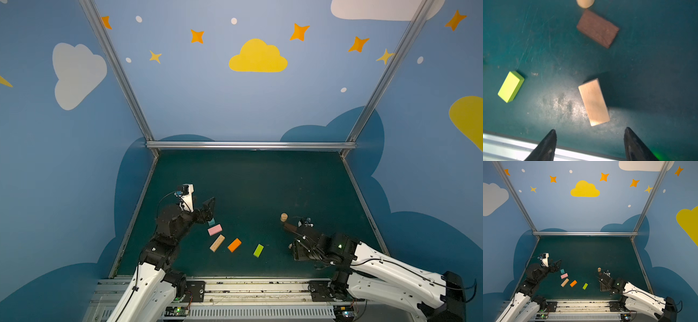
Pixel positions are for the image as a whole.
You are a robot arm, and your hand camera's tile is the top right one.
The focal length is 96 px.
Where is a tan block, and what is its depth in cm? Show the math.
Position in the image: (594, 102)
Opposite edges: (587, 81), (600, 123)
Size in the image = sqrt((600 - 587)**2 + (123 - 81)**2) = 44 px
Actual size ~ 6.1 cm
Distance = focal length * actual size / size in the image = 96 * 6.1 / 44 = 13.3 cm
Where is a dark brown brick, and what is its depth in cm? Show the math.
Position in the image: (597, 28)
Opposite edges: (580, 18), (614, 38)
Size in the image = sqrt((614 - 580)**2 + (38 - 18)**2) = 39 px
Actual size ~ 5.9 cm
Distance = focal length * actual size / size in the image = 96 * 5.9 / 39 = 14.5 cm
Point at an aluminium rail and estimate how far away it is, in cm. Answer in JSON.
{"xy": [494, 141], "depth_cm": 20.8}
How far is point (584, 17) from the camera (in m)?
0.147
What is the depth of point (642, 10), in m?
0.149
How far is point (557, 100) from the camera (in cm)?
18.0
